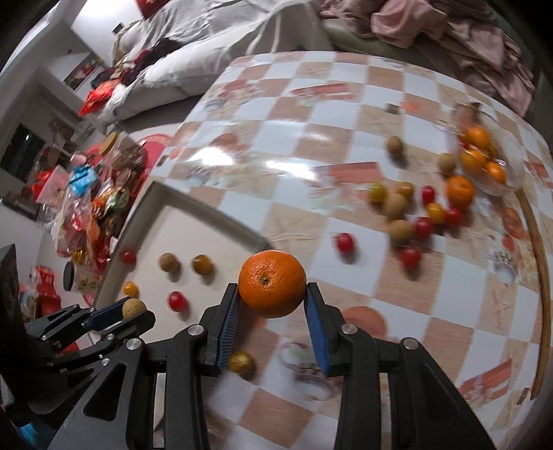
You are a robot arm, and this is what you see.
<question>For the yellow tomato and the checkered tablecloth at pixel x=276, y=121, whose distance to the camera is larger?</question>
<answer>the checkered tablecloth</answer>
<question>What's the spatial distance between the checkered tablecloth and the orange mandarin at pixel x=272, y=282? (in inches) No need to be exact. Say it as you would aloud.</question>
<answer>ten inches</answer>
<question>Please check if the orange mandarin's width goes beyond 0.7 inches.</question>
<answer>yes</answer>
